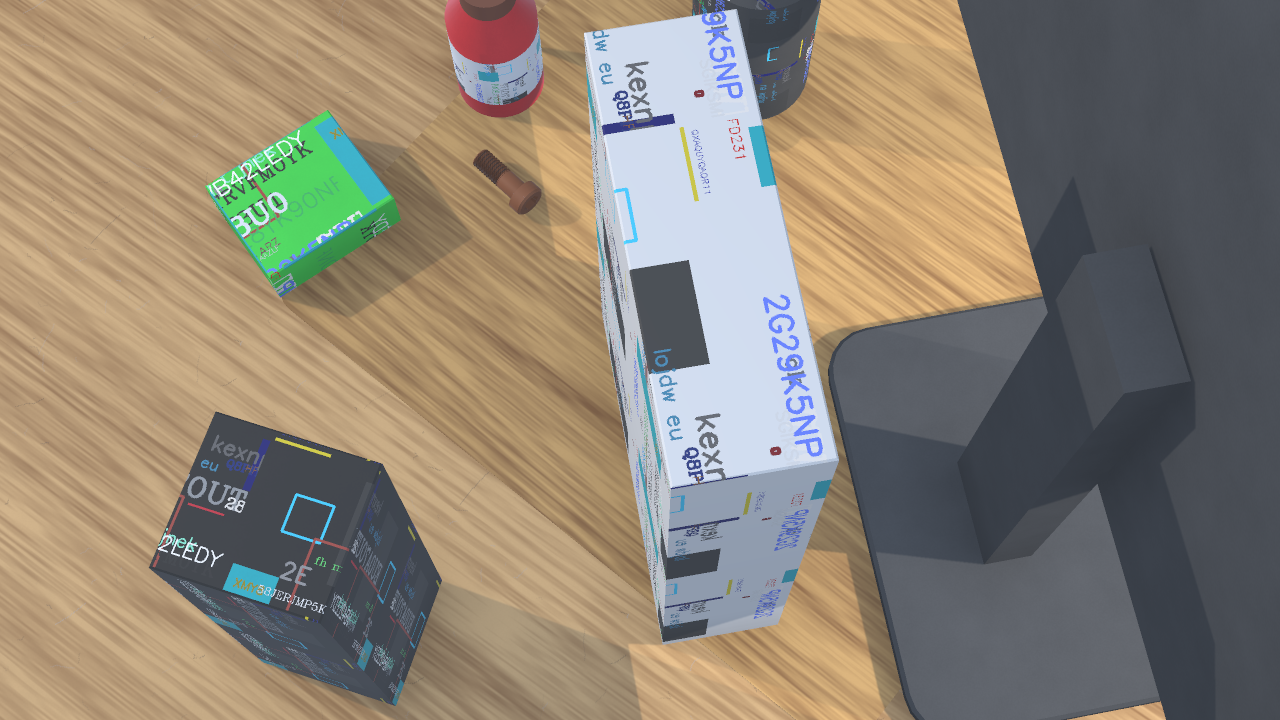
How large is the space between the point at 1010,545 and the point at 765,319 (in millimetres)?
283

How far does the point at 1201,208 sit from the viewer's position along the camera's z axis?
1.910 feet

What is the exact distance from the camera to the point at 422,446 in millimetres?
900

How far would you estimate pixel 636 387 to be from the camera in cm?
70.0

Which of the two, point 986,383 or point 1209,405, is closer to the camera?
point 1209,405

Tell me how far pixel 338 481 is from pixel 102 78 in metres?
0.413

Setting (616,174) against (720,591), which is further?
(720,591)

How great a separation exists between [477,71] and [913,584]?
356 mm

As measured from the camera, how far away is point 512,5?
0.888 m

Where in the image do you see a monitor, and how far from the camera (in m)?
(1094, 386), 0.645 m

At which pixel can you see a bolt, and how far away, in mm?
[508, 182], 936 mm

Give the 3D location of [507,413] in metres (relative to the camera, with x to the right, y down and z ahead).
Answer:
(-0.070, 0.028, 0.906)

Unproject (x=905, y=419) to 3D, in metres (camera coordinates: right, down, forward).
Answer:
(0.139, 0.031, 0.894)

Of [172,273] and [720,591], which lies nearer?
[720,591]

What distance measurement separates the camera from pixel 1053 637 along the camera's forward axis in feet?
2.803

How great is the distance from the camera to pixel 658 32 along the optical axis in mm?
649

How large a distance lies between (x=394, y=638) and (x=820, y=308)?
0.965 ft

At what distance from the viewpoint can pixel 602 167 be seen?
678 millimetres

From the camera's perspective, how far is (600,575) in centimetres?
87.6
